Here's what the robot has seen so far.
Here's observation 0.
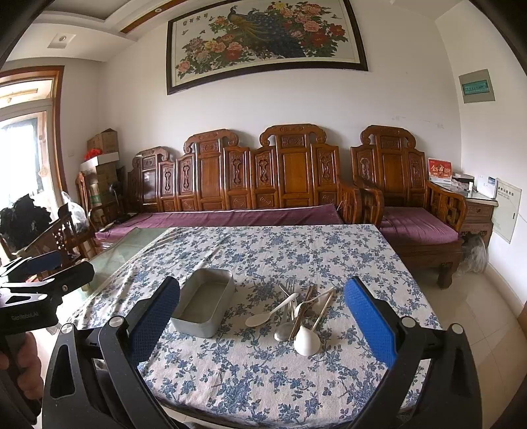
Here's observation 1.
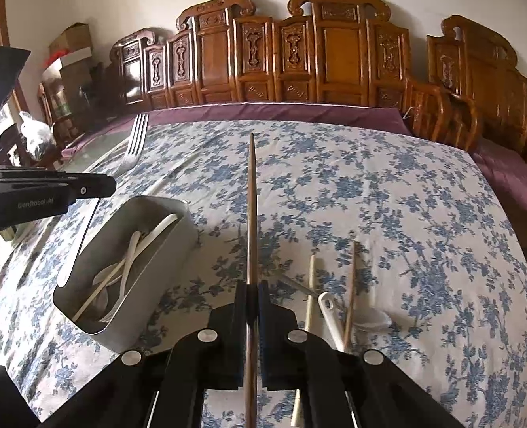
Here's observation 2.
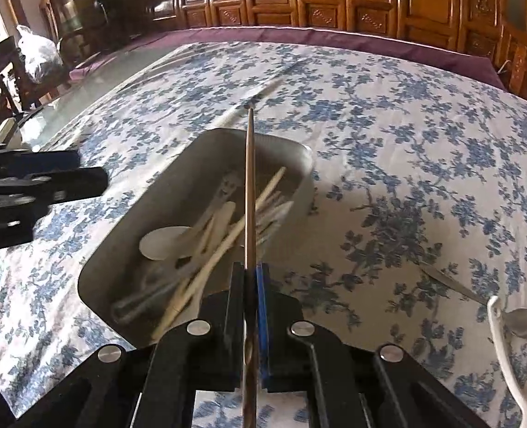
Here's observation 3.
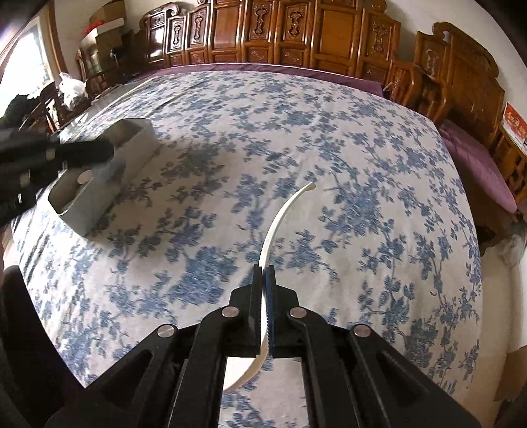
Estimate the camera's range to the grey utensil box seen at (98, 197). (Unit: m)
0.21 m

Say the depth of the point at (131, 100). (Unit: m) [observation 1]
1.51 m

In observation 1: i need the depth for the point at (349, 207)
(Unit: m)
0.35 m

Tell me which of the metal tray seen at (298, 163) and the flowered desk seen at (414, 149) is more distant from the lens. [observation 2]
the flowered desk

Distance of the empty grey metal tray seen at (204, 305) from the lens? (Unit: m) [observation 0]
0.50 m

